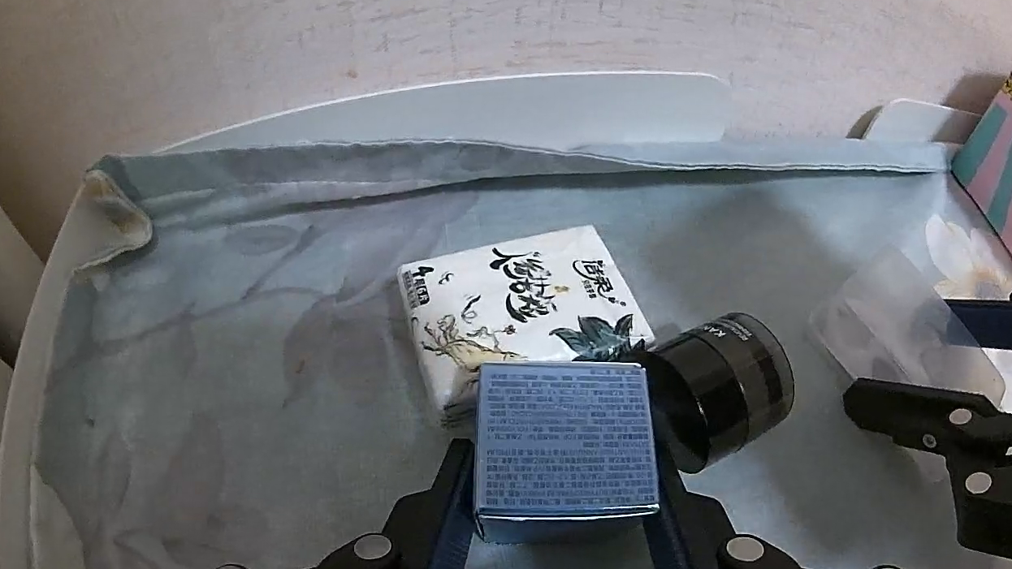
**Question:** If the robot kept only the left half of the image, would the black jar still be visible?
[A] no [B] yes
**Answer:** [A] no

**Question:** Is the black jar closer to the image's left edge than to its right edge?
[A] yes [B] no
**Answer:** [B] no

